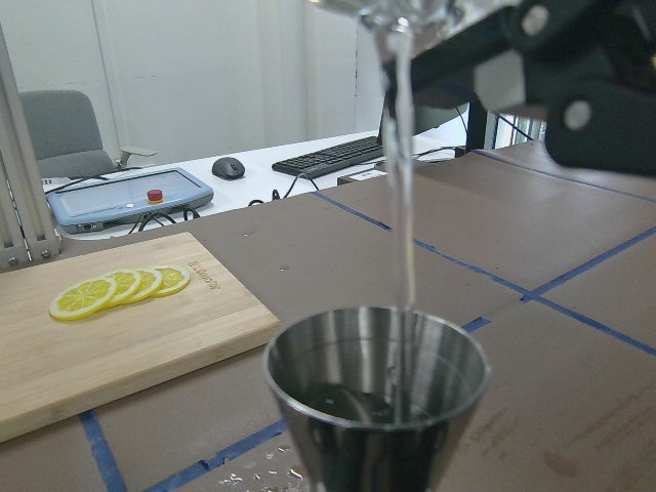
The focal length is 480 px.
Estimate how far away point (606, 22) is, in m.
0.08
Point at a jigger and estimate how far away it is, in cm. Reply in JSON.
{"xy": [329, 364], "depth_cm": 12.7}
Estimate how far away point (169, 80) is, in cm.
241.7
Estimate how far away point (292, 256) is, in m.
0.56
